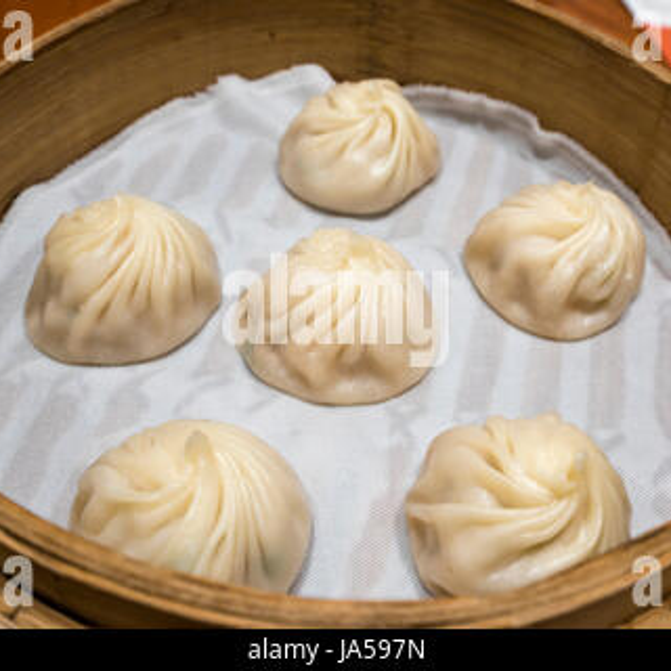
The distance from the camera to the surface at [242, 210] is 35.8 cm.
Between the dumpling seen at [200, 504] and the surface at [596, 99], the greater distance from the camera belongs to the surface at [596, 99].
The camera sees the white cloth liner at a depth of 30.2 cm.
